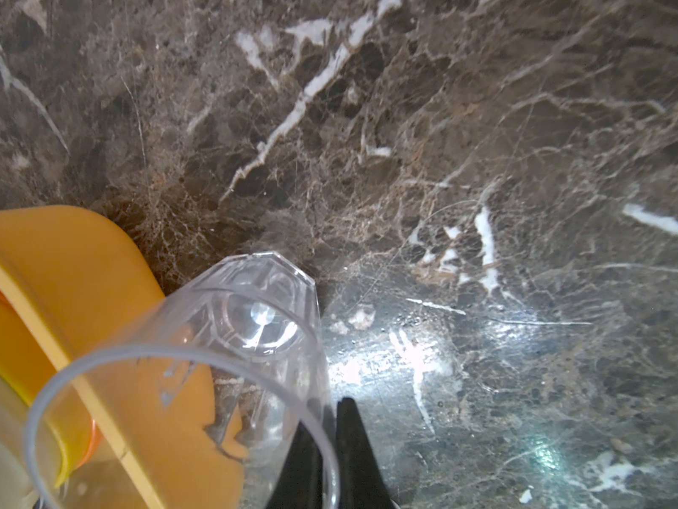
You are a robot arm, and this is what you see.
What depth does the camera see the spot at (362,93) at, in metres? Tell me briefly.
Roughly 0.125 metres from the viewpoint.

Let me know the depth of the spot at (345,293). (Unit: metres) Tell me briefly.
0.157 metres or so.

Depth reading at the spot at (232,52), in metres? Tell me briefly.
It's roughly 0.129 metres from the lens.

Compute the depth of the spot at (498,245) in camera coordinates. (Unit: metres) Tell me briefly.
The depth is 0.136 metres.

